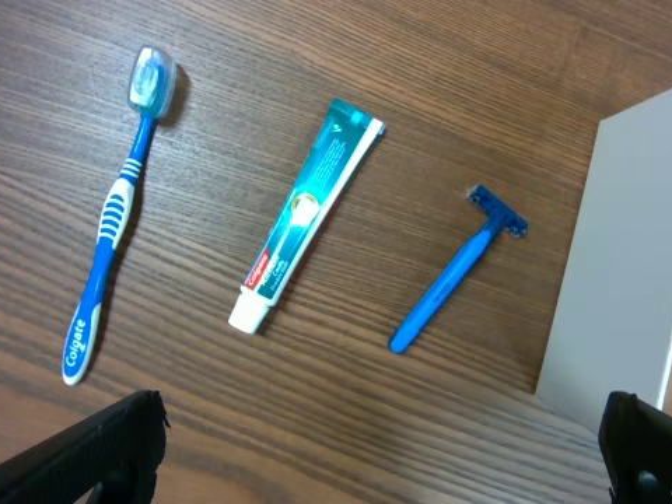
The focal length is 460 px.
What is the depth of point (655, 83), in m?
0.302
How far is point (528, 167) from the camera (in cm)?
28.8
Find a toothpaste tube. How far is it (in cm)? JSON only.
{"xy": [352, 130], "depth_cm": 26.3}
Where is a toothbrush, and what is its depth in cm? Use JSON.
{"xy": [153, 77], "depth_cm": 23.6}
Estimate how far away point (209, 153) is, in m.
0.260
